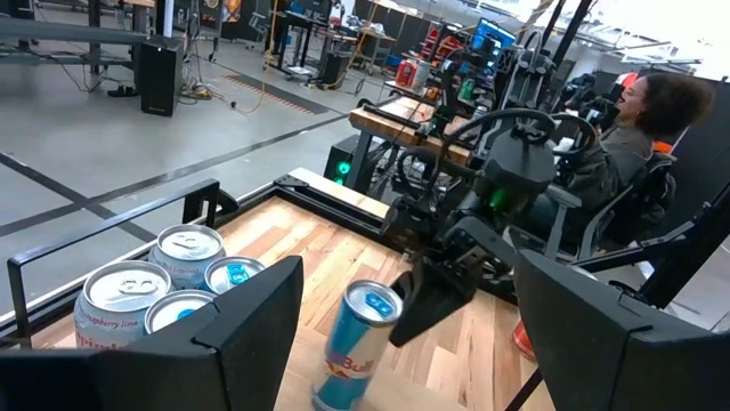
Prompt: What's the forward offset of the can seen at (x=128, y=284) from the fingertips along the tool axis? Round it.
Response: about 0.14 m

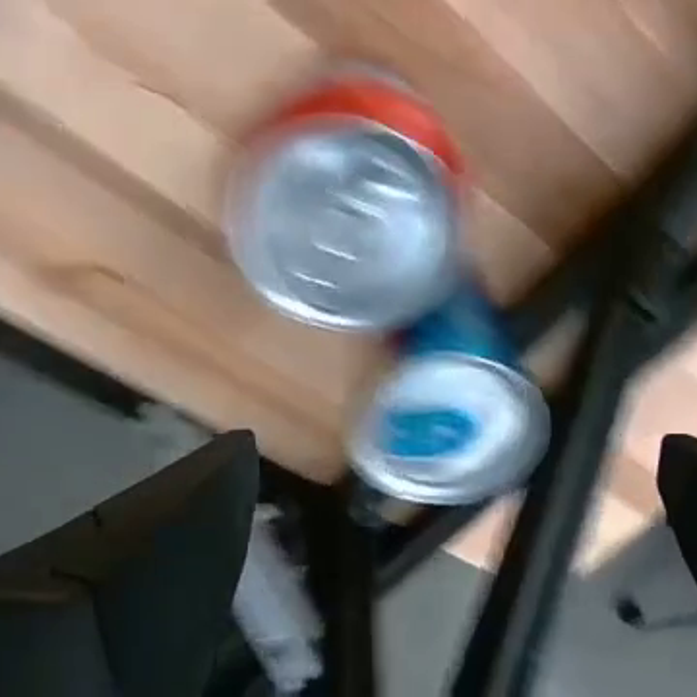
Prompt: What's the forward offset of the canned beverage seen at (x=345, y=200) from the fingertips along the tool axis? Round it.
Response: about 0.05 m

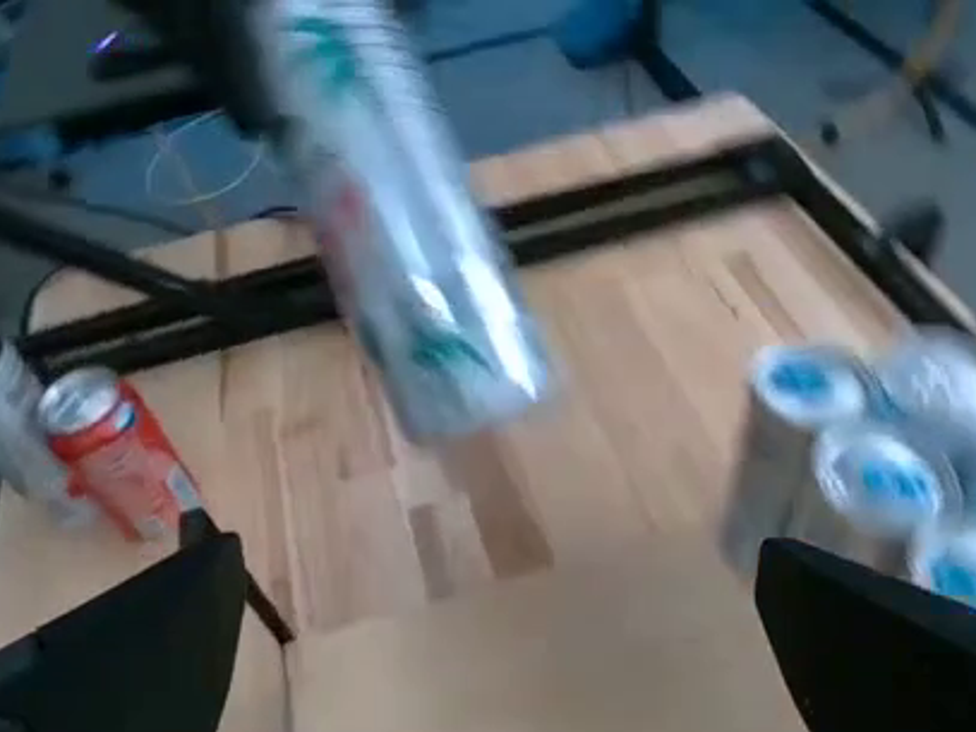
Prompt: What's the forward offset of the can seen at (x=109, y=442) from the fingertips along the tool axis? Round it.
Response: about 0.36 m

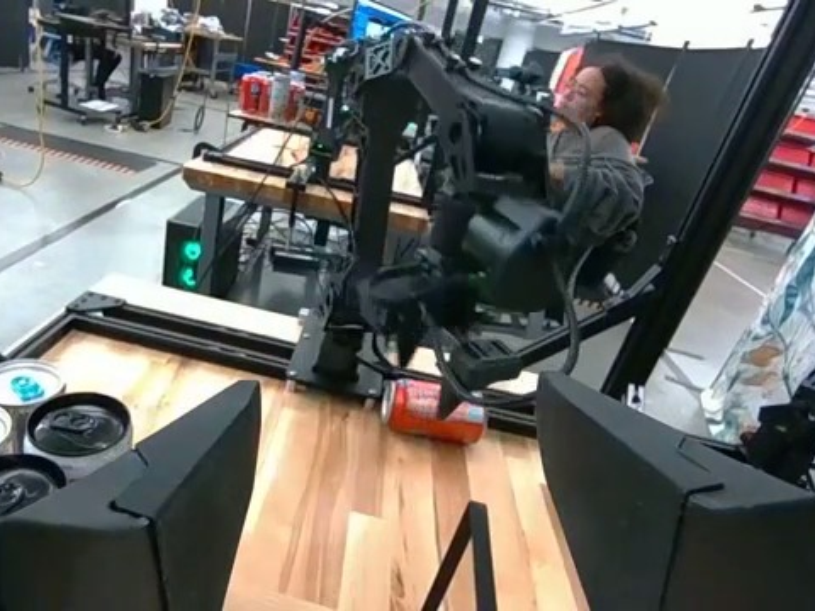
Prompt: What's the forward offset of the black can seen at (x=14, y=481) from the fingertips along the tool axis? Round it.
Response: about 0.12 m

